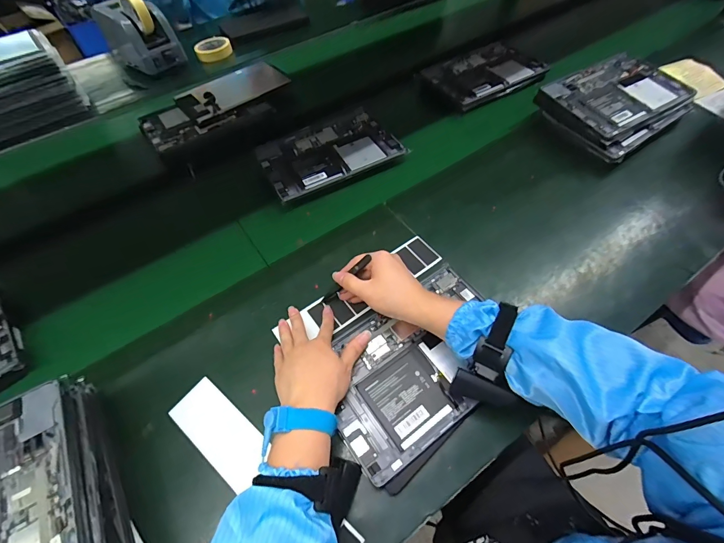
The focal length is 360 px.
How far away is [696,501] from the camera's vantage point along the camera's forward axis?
0.25 meters

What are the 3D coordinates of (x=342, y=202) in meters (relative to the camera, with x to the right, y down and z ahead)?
(-0.034, -0.122, 0.629)

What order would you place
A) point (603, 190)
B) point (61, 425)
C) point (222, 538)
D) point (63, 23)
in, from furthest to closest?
point (63, 23), point (603, 190), point (61, 425), point (222, 538)

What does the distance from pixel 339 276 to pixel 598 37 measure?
4.471 feet

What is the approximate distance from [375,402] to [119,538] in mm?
285

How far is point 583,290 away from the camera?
51.4 centimetres

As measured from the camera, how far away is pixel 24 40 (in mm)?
784

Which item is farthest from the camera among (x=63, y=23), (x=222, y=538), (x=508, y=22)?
(x=63, y=23)

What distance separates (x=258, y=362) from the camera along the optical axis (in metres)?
0.47

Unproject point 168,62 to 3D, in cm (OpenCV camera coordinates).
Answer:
(-49.6, -53.5, 91.1)

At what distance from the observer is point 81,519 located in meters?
0.30

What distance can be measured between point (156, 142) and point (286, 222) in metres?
0.35

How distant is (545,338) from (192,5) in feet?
4.68

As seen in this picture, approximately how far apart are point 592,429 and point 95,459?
489 millimetres

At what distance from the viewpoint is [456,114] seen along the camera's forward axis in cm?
74.3

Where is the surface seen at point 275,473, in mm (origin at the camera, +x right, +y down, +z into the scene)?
(-77, 180, 317)

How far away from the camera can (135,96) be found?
908 millimetres

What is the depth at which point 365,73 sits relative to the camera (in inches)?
32.75

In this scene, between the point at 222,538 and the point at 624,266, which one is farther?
the point at 624,266

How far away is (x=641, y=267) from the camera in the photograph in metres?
0.54

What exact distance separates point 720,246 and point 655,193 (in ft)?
0.40

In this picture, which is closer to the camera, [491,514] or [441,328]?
[441,328]

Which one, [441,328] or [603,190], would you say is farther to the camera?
[603,190]
